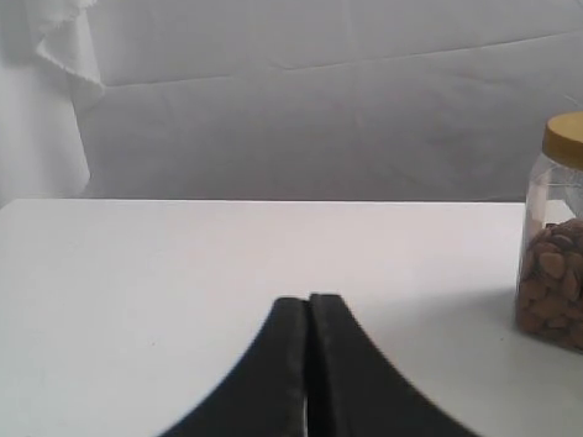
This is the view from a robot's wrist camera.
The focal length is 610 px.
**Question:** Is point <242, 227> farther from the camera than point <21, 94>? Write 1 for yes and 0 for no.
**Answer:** 0

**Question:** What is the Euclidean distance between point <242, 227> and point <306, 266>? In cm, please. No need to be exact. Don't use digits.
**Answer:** Ten centimetres

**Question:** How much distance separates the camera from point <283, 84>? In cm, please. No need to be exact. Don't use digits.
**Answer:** Eighty-two centimetres

